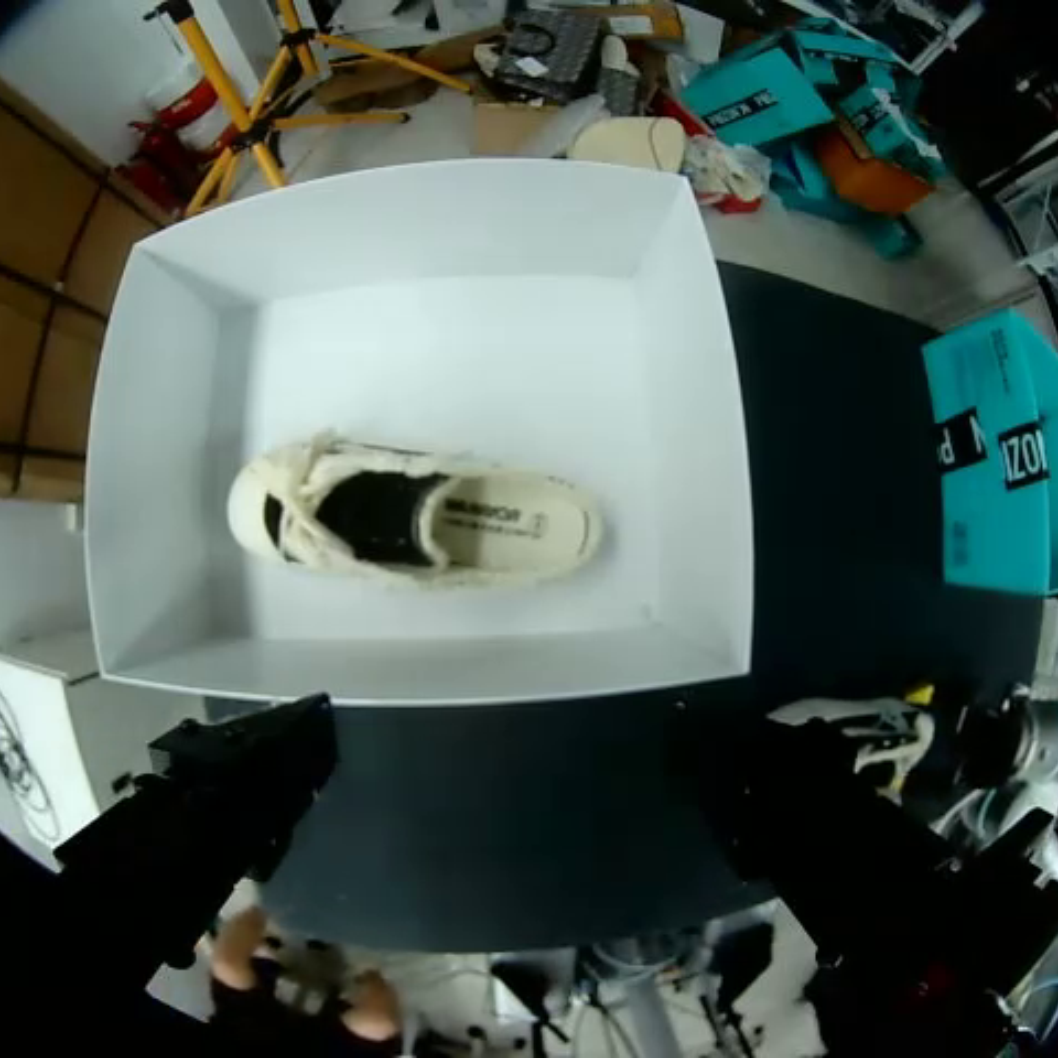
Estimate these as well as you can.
I need to know whether the shoe at [395, 516] is narrow enough for fingers that open to 3.8 cm. Is it? Return JSON. Answer: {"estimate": false}
In the camera's frame, what displacement brings the white shoebox at [503, 309] to where the shoe at [395, 516] is? Give left/right, up/down and forward/back. Answer in cm. Count right and down and forward as positive. Return JSON. Answer: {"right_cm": -6.4, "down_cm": 17.1, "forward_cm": -7.1}
